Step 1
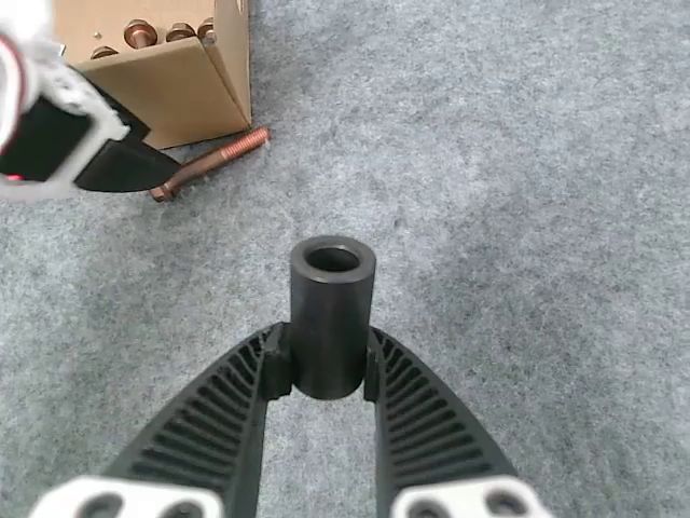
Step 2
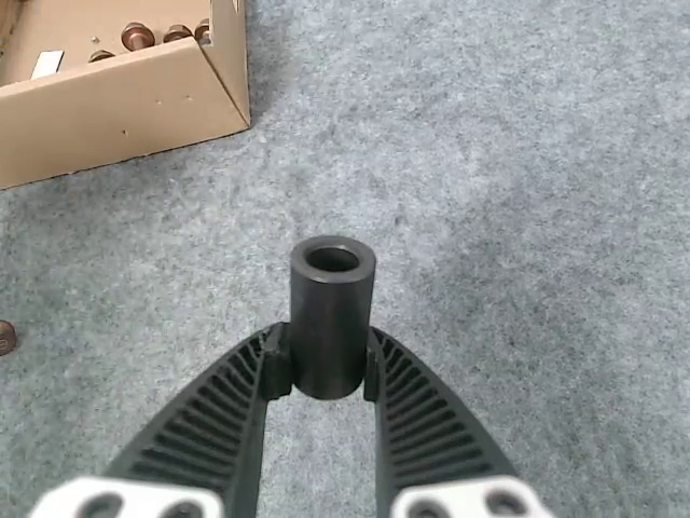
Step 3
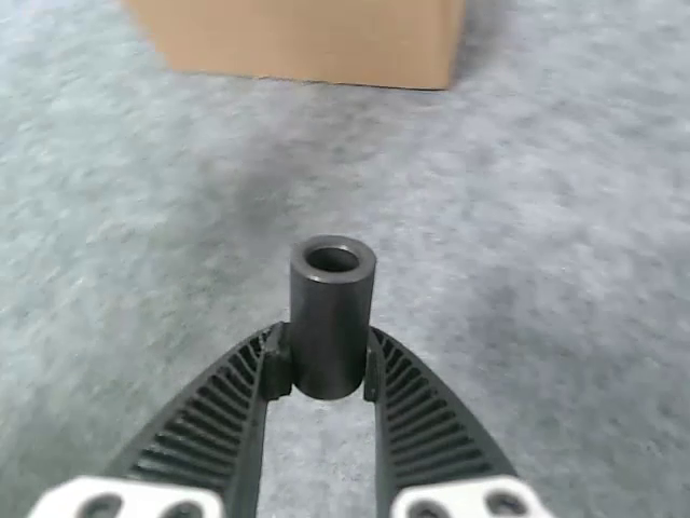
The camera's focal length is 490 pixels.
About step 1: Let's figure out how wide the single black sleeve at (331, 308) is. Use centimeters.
1.9
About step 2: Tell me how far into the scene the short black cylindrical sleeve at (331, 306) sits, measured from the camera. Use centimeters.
11.1
